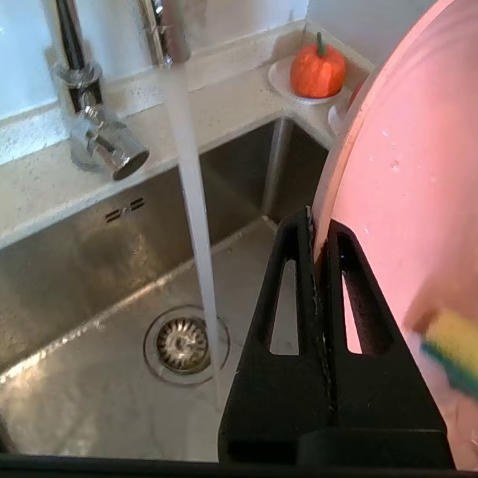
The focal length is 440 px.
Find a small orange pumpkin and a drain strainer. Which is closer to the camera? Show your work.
Small orange pumpkin: at (316, 70), depth ≈ 57.4 cm
Drain strainer: at (183, 341), depth ≈ 63.7 cm
Depths: 57.4 < 63.7
Answer: small orange pumpkin
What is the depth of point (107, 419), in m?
0.561
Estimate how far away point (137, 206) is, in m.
0.530
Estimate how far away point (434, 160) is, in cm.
16.6
